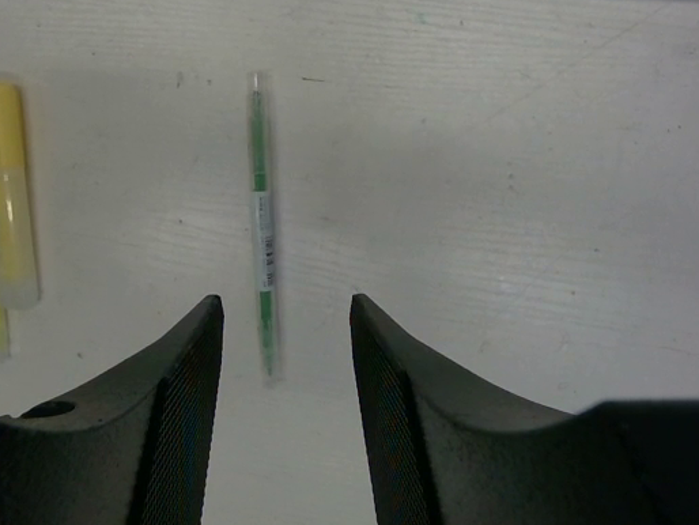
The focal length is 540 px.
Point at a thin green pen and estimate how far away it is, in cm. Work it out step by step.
Position in the image: (259, 116)
Edges: (256, 72), (269, 379)
Size in the image = sqrt((269 - 256)^2 + (379 - 72)^2) = 307 px
Physical size ≈ 15.1 cm
Distance from the camera = focal length * physical size / size in the image = 540 * 15.1 / 307 = 26.6 cm
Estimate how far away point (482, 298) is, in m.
0.24
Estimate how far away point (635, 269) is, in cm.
22.8
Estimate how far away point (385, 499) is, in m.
0.10
